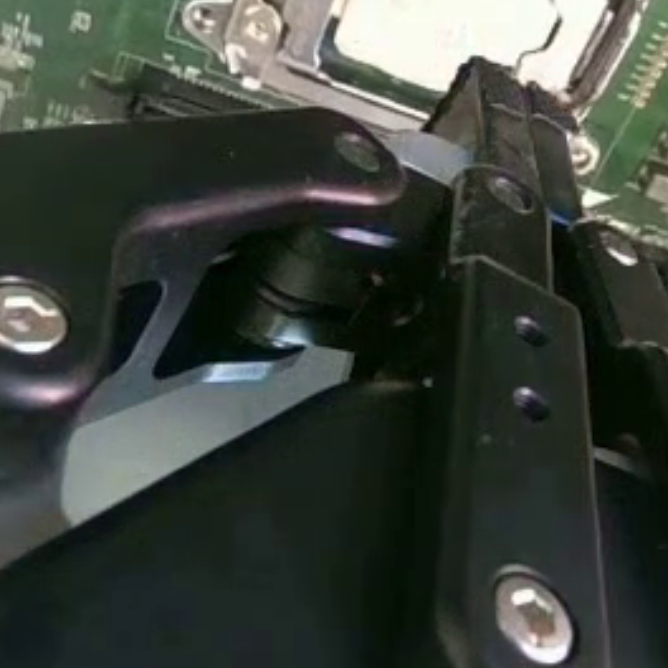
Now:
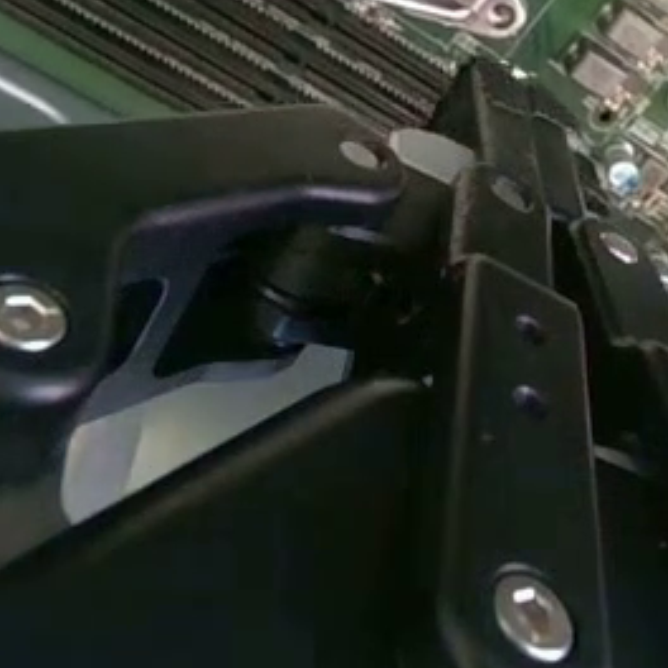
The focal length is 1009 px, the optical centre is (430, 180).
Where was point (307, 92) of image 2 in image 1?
hidden
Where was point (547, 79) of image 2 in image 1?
[627, 198]
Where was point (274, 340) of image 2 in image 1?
on the gripper
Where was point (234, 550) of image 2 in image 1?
on the gripper
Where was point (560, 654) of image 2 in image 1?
on the gripper
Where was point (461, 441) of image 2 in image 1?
on the gripper
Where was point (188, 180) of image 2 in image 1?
on the gripper
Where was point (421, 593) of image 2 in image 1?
on the gripper
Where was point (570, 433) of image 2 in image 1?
on the gripper
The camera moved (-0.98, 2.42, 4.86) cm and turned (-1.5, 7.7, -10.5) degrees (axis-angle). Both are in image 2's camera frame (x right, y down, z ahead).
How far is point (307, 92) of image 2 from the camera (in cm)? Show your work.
In image 1: hidden, so can't triangulate
Estimated depth: about 20.5 cm
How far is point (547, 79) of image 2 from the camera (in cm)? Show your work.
In image 1: (627, 198)
Lens distortion: small
Without the rotation = (627, 198) rotated by (1.5, -7.7, 10.5) degrees = (486, 194)
Parallax in y = 194 - 79 = 115 px
Pixels from centre = 194 - 180 = 14 px
Depth = (focal length * move down - pixels from centre * move ahead) / parallax = (1009 * 2.42 - 14 * 4.86) / 115 = (2441.78 - 68.04) / 115 = 2373.74 / 115 = 20.6 cm
